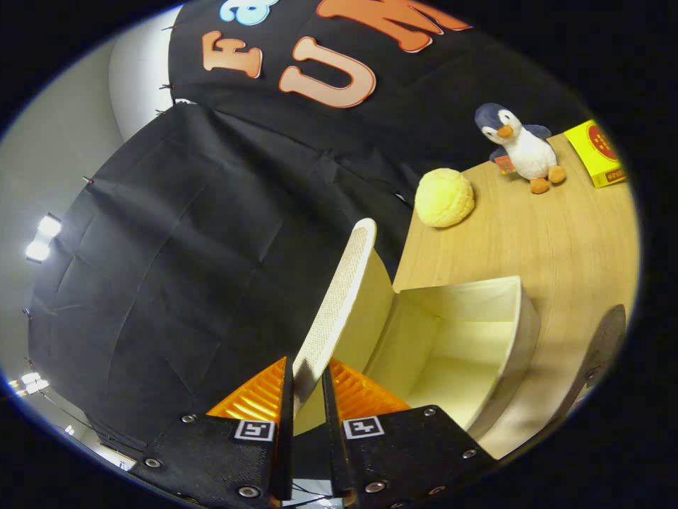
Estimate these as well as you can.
I want to know how far the black cloth wall located at (x=196, y=247) is from the camera. Report lengths in m. Answer in JSON. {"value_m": 0.726}
What is the distance between the camera and the yellow round plush bun located at (x=443, y=199), in m? Answer in JSON. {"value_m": 0.496}
Estimate the camera's range to point (x=305, y=227). Report lengths in m. Answer in JSON. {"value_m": 0.911}
distance from camera to point (x=451, y=121), in m? Answer in JSON. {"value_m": 0.537}
i need the depth for point (x=285, y=173)
Report lengths in m. Answer in JSON. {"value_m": 0.917}
How much distance lies between the black cloth wall located at (x=196, y=247) and point (x=251, y=102), point to point, in m? Answer in JSON. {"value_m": 0.754}
Report the depth value at point (x=147, y=399). Report lengths in m. Answer in JSON. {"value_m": 0.481}
